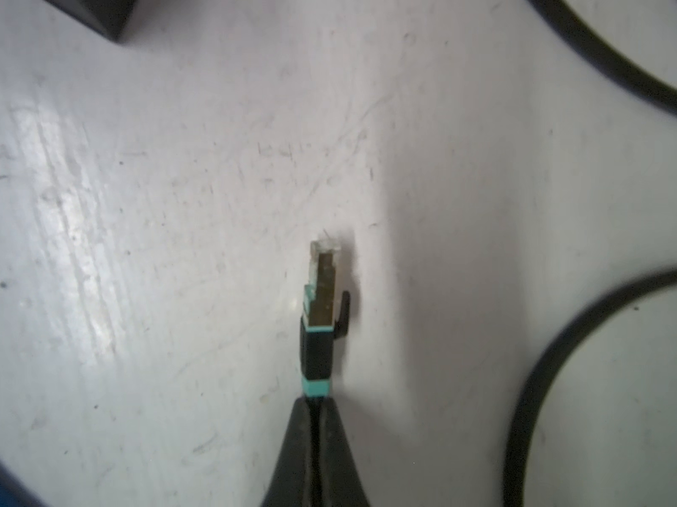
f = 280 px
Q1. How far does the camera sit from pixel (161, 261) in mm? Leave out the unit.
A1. 80

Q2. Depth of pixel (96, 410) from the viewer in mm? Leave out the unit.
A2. 80

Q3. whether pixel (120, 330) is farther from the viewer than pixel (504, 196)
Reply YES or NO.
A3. NO

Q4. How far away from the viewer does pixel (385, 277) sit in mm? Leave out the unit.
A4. 100

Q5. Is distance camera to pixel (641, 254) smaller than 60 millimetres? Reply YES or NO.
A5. NO

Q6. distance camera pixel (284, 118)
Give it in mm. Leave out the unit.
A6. 85

